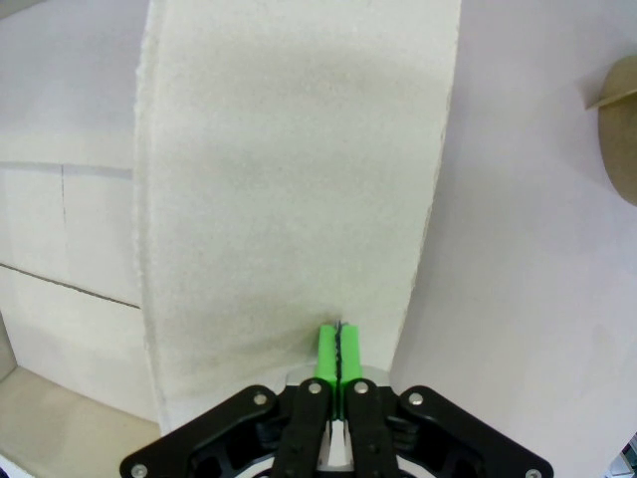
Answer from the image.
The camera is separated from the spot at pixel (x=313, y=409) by nine centimetres.
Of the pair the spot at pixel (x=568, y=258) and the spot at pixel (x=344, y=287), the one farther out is the spot at pixel (x=568, y=258).
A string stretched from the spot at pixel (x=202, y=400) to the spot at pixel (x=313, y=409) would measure seven centimetres.
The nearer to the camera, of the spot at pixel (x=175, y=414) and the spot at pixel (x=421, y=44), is the spot at pixel (x=421, y=44).
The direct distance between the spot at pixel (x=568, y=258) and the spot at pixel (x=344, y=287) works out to seventeen centimetres.
